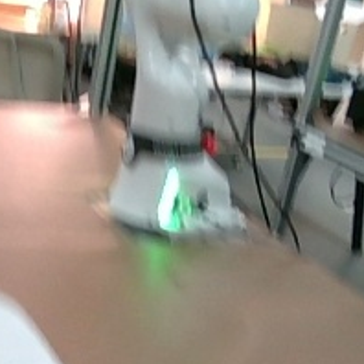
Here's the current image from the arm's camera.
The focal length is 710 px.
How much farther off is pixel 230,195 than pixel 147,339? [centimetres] The gap is 41.8 cm.
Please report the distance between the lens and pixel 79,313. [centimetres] Roughly 84.1 cm from the viewpoint.
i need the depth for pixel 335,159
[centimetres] Approximately 206.3 cm.
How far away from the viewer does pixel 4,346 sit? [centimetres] Its depth is about 47.4 cm.
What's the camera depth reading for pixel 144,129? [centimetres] Looks like 112.3 cm.
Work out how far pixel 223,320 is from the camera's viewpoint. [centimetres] Maybe 90.0 cm.
